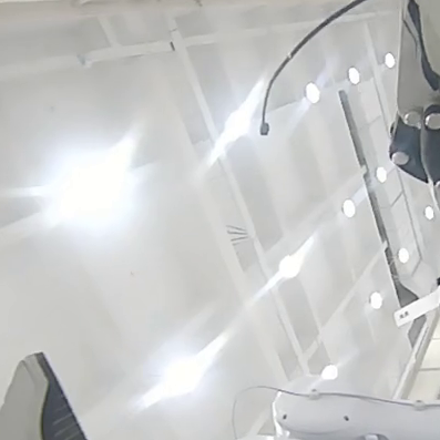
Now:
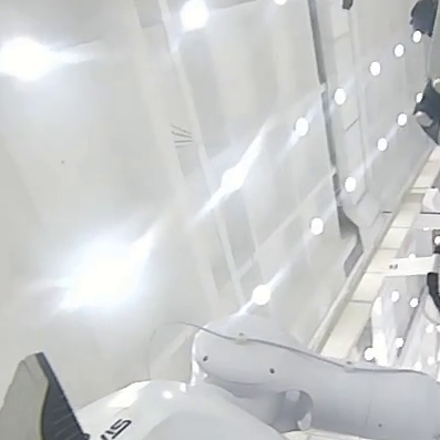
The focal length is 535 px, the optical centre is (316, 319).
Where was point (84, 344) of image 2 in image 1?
[167, 437]
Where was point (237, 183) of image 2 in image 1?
[294, 270]
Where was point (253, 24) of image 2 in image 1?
[291, 124]
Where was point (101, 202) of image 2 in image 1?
[169, 302]
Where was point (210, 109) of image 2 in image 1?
[260, 204]
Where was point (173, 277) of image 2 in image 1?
[243, 365]
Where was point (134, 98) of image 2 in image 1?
[191, 204]
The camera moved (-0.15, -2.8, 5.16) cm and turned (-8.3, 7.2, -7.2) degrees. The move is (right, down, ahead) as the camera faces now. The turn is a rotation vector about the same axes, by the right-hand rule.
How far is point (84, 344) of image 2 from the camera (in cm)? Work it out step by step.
Same point in image 1: (167, 437)
Lens distortion: too large to triangulate
Depth ≈ 391.4 cm
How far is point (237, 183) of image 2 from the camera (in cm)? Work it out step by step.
Same point in image 1: (294, 270)
Lens distortion: small
With the camera's turn undone = (294, 270) rotated by (8.3, -7.2, 7.2) degrees = (236, 182)
Disparity in x = 236 − 237 = -1 px, too small to triangulate
Depth ≈ 497.2 cm
